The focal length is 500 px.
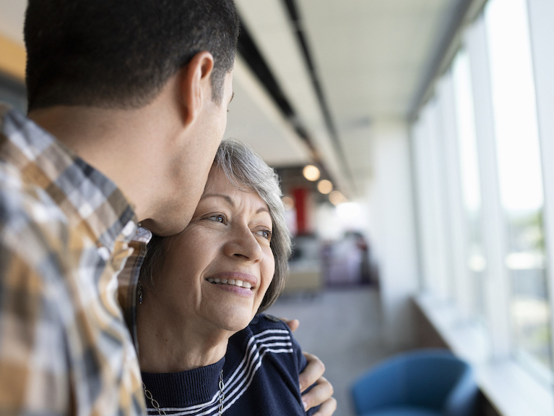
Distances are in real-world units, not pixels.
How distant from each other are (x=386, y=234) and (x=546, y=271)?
5285 millimetres

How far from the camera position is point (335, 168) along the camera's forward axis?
16397 millimetres

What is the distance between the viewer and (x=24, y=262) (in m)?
0.47

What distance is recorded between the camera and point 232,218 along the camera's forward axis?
4.33 feet

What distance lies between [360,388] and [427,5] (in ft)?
9.90

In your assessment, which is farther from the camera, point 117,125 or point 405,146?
point 405,146

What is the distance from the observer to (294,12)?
13.5 feet

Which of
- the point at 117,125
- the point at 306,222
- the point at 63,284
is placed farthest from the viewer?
the point at 306,222

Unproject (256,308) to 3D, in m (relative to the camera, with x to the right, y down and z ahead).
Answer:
(-0.06, 0.27, 1.35)

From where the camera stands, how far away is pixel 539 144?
2.72m

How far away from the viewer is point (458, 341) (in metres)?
5.07

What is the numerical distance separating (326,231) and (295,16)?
3411 cm

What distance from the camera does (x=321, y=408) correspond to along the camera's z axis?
58.3 inches

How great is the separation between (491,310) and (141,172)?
4144mm

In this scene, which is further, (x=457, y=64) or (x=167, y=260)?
(x=457, y=64)

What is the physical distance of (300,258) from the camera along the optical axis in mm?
12858

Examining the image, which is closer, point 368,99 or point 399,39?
point 399,39

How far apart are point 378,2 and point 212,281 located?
3.34 m

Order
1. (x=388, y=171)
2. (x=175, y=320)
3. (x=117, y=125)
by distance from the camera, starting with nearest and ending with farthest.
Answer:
1. (x=117, y=125)
2. (x=175, y=320)
3. (x=388, y=171)

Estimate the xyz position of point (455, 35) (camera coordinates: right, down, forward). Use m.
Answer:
(1.59, -1.55, 4.51)

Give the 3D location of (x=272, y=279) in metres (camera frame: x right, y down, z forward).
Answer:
(-0.01, 0.22, 1.53)

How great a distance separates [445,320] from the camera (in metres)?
6.11

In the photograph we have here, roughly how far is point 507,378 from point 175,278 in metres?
3.45
